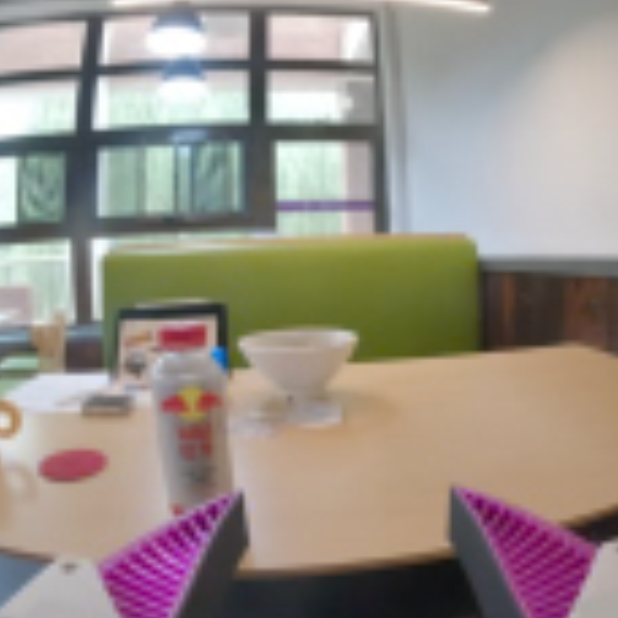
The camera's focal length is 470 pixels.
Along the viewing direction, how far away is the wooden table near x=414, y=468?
52.0 cm

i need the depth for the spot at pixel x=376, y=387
86.4 cm

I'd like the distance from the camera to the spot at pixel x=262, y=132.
333.6 cm

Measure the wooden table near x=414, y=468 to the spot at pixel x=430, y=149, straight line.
253.2 cm

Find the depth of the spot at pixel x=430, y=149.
268.9 cm

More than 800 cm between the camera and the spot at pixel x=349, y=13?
no

